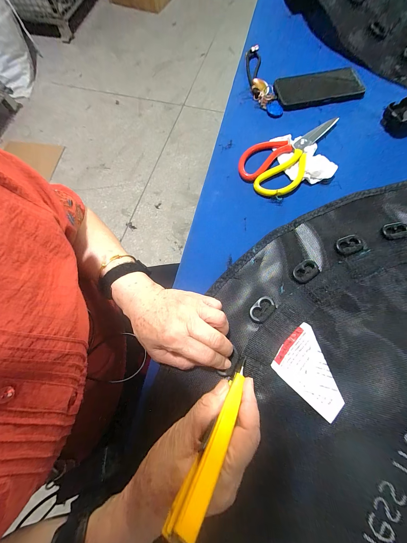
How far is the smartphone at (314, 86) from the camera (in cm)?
41.4
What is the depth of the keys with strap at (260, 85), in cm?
42.6
